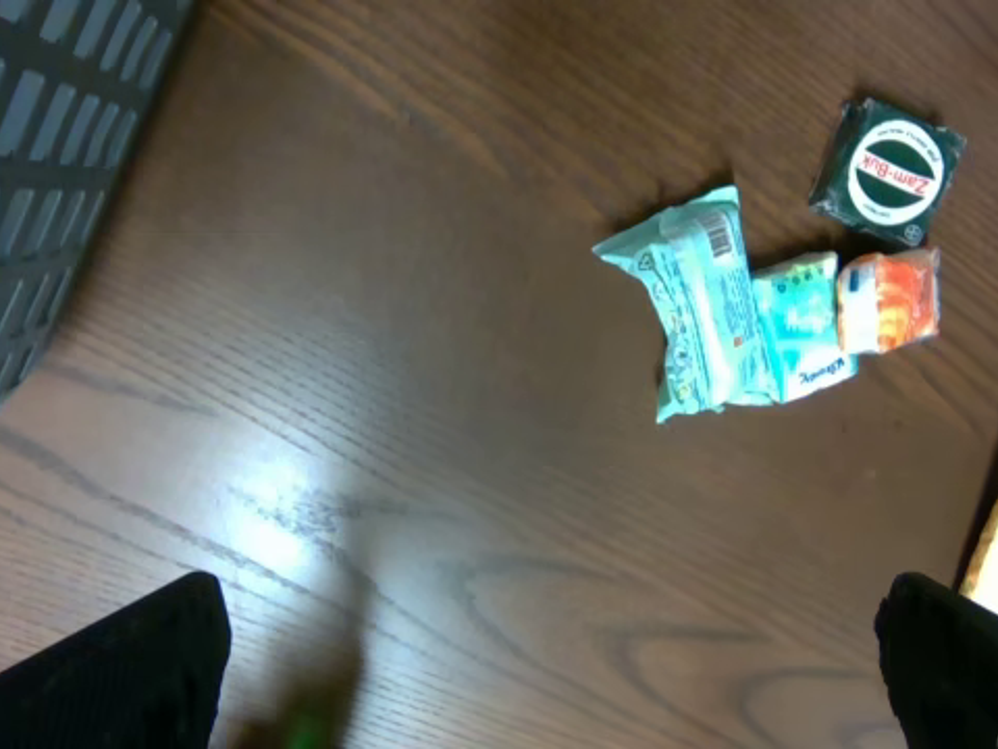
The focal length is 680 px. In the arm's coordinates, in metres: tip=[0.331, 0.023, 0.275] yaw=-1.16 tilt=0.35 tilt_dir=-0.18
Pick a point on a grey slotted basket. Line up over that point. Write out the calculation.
Grey slotted basket: at (17, 80)
Going straight down, the gripper lands at: (443, 351)
Error right in the picture ≈ -0.130 m
Error up in the picture ≈ 0.101 m
Picture right, in the arm's axes = (cos(yaw), sin(yaw)) = (cos(-1.16), sin(-1.16)) = (0.399, -0.917)
Picture up, in the arm's axes = (-sin(yaw), cos(yaw)) = (0.917, 0.399)
Move = error right × picture right + error up × picture up = -0.130 × (0.399, -0.917) + 0.101 × (0.917, 0.399) = (0.041, 0.160) m
Target = tip + move = (0.331, 0.023) + (0.041, 0.160) = (0.372, 0.183) m
Length of the move = √(0.041² + 0.160²) = 0.165 m
Lined up already (within 0.02 m)? 0.165 ≥ 0.02, so no
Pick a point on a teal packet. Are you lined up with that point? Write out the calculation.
Teal packet: at (678, 250)
Going straight down, the gripper lands at: (443, 351)
Error right in the picture ≈ 0.118 m
Error up in the picture ≈ 0.055 m
Picture right, in the arm's axes = (cos(yaw), sin(yaw)) = (cos(-1.16), sin(-1.16)) = (0.399, -0.917)
Picture up, in the arm's axes = (-sin(yaw), cos(yaw)) = (0.917, 0.399)
Move = error right × picture right + error up × picture up = 0.118 × (0.399, -0.917) + 0.055 × (0.917, 0.399) = (0.098, -0.086) m
Target = tip + move = (0.331, 0.023) + (0.098, -0.086) = (0.429, -0.063) m
Length of the move = √(0.098² + (-0.086)²) = 0.130 m
Lined up (within 0.02 m)? 0.130 ≥ 0.02, so no
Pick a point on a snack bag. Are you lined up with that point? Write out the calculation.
Snack bag: at (886, 281)
Going straight down, the gripper lands at: (443, 351)
Error right in the picture ≈ 0.230 m
Error up in the picture ≈ 0.039 m
Picture right, in the arm's axes = (cos(yaw), sin(yaw)) = (cos(-1.16), sin(-1.16)) = (0.399, -0.917)
Picture up, in the arm's axes = (-sin(yaw), cos(yaw)) = (0.917, 0.399)
Move = error right × picture right + error up × picture up = 0.230 × (0.399, -0.917) + 0.039 × (0.917, 0.399) = (0.128, -0.195) m
Target = tip + move = (0.331, 0.023) + (0.128, -0.195) = (0.459, -0.172) m
Length of the move = √(0.128² + (-0.195)²) = 0.233 m
Lined up (within 0.02 m)? 0.233 ≥ 0.02, so no
